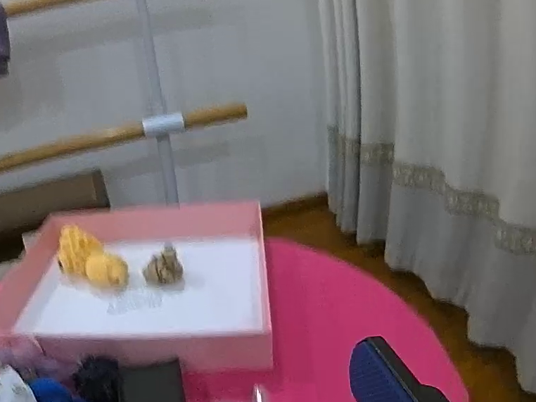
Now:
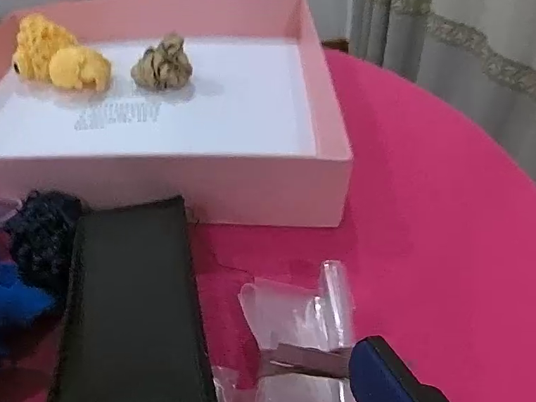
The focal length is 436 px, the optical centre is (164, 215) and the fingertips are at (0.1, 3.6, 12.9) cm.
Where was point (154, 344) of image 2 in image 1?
out of view
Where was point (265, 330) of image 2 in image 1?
out of view
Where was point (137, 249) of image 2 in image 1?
[153, 386]
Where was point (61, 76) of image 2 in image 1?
[94, 274]
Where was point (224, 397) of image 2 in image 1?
out of view
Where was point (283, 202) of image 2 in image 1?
[237, 356]
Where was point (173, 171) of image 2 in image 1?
[171, 344]
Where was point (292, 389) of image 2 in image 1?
out of view
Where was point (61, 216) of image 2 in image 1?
[109, 370]
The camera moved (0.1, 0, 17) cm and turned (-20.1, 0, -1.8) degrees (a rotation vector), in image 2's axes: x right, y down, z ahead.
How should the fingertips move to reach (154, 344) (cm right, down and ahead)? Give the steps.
Same point in image 1: out of view, so can't triangulate
Depth by eye ≈ 14.2 cm
Right of the camera = (x - centre x) · depth / focal length = (154 - 164) · 14.2 / 436 = -0.3 cm
Down from the camera = (y - centre y) · depth / focal length = (344 - 215) · 14.2 / 436 = 4.2 cm
From the fingertips = (right, down, depth) - fingertips = (-0.3, 4.2, 14.2) - (0.1, 3.6, 12.9) = (-0.4, 0.6, 1.3) cm
Is that point where the fingertips would close? maybe
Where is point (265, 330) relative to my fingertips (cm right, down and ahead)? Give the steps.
Same point in image 1: out of view, so can't triangulate
Depth by eye ≈ 16.5 cm
Right of the camera ≈ 4.0 cm
Down from the camera ≈ 4.5 cm
From the fingertips = (right, down, depth) - fingertips = (4.0, 4.5, 16.5) - (0.1, 3.6, 12.9) = (3.9, 0.9, 3.6) cm
Is that point where the fingertips would close? no
